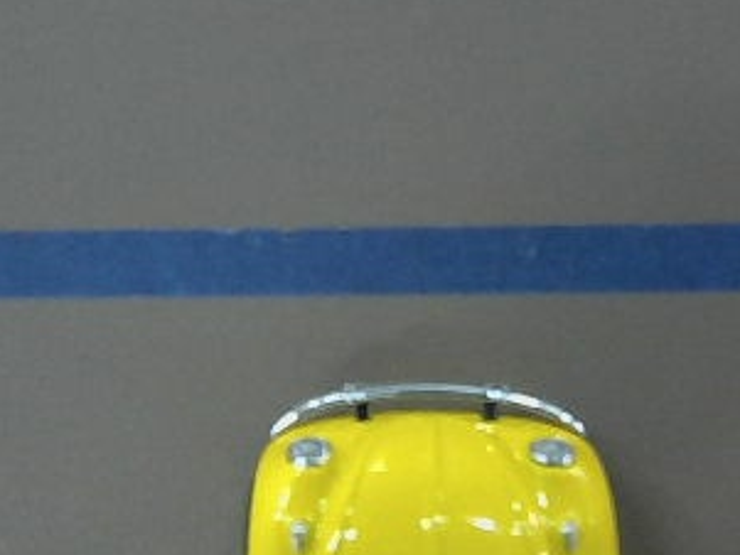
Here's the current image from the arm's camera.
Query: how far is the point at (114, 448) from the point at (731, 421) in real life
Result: around 90 mm
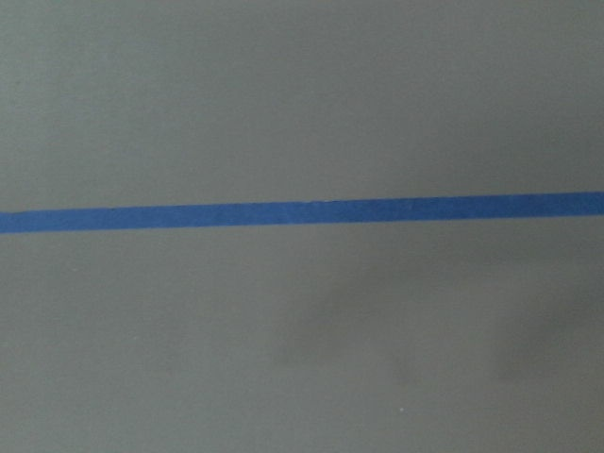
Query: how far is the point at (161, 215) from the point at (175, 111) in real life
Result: around 48 mm
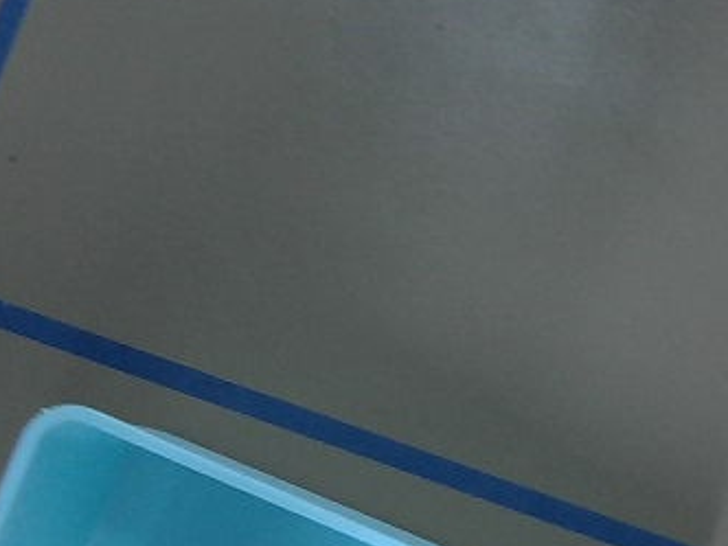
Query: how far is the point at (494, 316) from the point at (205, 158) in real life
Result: around 130 mm
